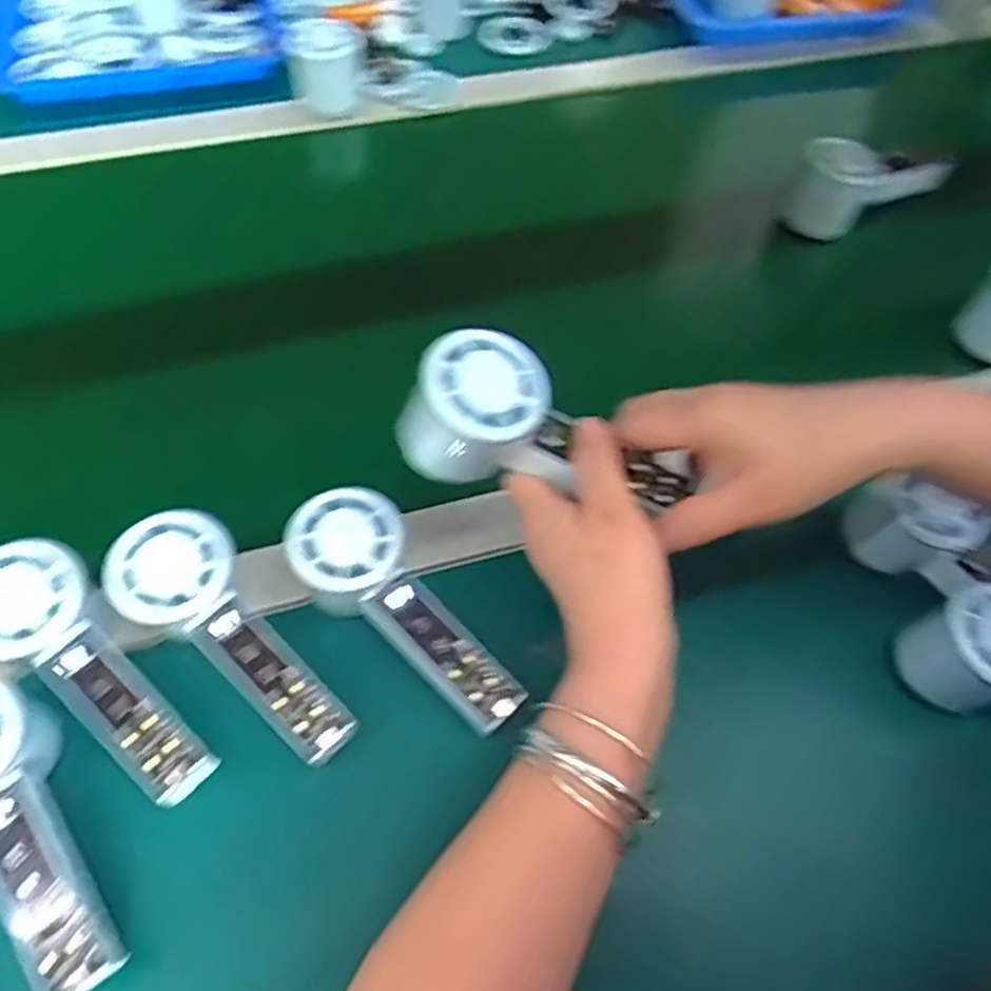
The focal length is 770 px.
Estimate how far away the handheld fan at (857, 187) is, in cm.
65.7
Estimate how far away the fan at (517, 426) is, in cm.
38.6
